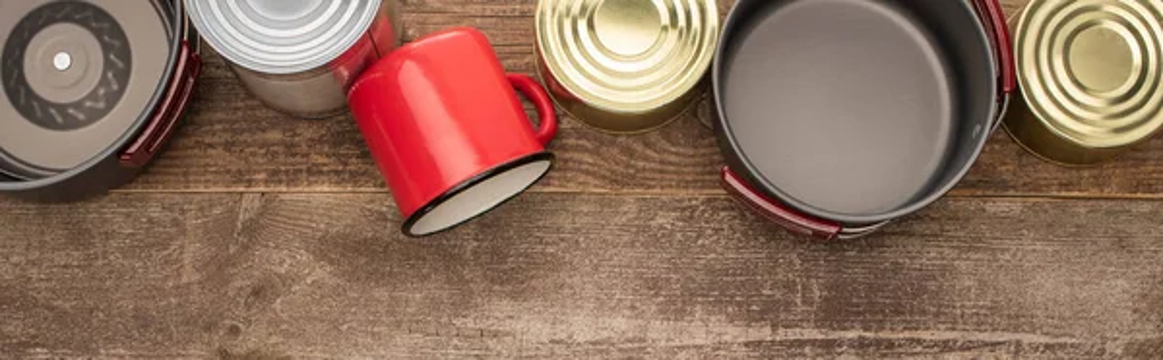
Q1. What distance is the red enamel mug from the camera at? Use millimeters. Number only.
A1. 873

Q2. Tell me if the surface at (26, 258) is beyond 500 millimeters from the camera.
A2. yes

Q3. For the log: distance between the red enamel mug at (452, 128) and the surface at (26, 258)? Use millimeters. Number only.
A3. 246

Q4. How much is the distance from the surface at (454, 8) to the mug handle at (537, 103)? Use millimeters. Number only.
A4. 79

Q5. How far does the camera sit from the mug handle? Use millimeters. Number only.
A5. 914

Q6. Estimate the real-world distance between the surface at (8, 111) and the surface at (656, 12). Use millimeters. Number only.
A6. 332

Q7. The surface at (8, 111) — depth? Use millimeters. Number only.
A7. 940

